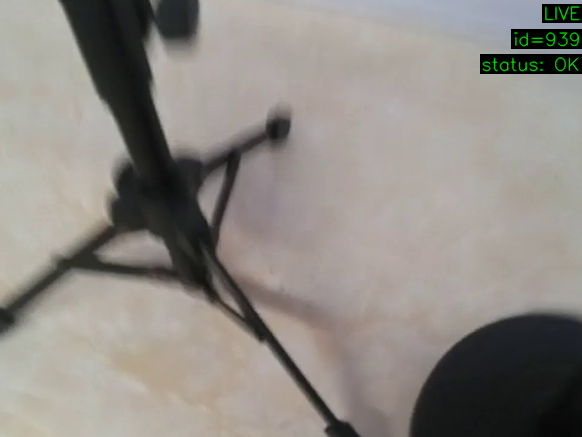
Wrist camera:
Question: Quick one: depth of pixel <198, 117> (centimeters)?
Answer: Somewhere near 35.3 centimeters.

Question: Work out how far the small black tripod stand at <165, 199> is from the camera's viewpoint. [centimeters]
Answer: Close to 21.5 centimeters.

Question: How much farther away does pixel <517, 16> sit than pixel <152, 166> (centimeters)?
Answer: Something like 18.2 centimeters.

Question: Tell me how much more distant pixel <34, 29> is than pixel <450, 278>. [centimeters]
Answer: I'd say 15.4 centimeters.

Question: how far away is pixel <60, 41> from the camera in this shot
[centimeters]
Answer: Roughly 41.5 centimeters from the viewpoint.

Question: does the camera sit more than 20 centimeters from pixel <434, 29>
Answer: yes

